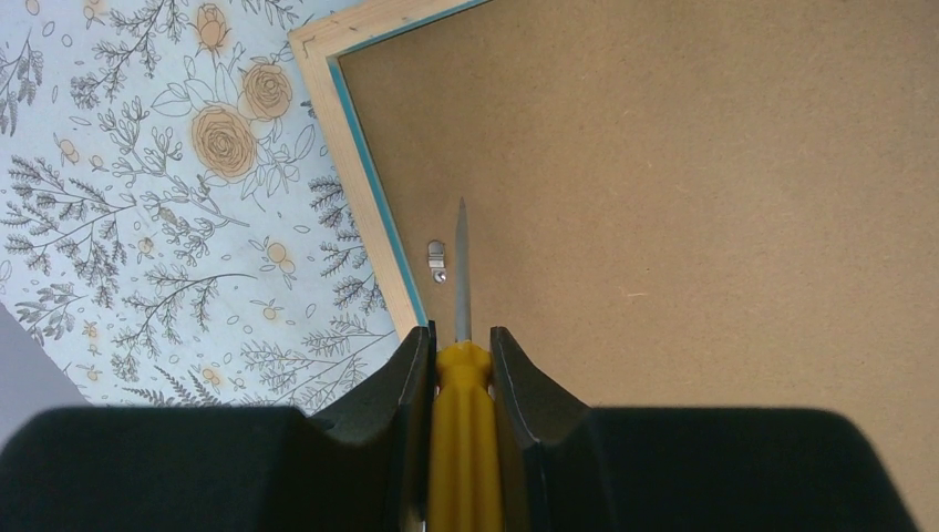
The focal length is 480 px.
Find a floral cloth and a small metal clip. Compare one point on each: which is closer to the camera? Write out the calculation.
Floral cloth: at (191, 290), depth ≈ 30.0 cm
Small metal clip: at (435, 248), depth ≈ 23.9 cm
Comparison: 23.9 < 30.0
Closer to the camera: small metal clip
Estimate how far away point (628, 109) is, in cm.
19.8
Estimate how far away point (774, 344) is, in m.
0.22
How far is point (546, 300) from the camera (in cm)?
23.9
